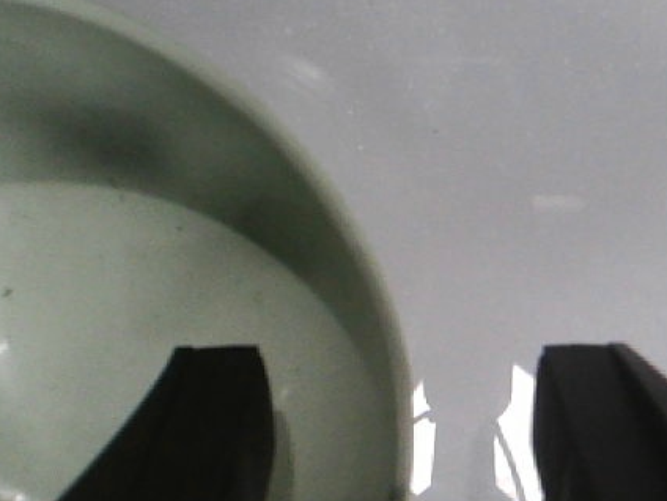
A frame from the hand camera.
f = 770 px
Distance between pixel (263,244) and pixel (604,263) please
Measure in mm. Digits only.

77

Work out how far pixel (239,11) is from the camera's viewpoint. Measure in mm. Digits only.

174

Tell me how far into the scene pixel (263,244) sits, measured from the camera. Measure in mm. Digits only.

171

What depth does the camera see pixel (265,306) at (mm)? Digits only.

174

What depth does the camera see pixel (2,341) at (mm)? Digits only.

183

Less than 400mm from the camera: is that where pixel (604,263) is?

Yep.

